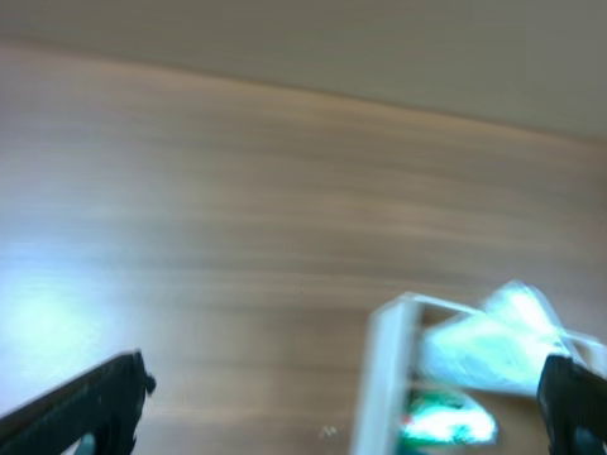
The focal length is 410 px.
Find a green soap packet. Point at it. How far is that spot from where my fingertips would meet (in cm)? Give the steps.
Where the fingertips would meet: pixel (340, 373), depth ~ 9.5 cm
Green soap packet: pixel (449, 421), depth ~ 36.2 cm
Ahead = object depth - fingertip depth = 36.2 - 9.5 = 26.7 cm
Right of the fingertips ~ 9.4 cm
Down from the fingertips ~ 13.8 cm
Distance = sqrt(ahead**2 + right**2 + down**2) = sqrt(26.7**2 + 9.4**2 + 13.8**2) = 31.5 cm
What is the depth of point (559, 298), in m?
0.486
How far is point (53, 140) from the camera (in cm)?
44.0
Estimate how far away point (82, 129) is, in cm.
45.0
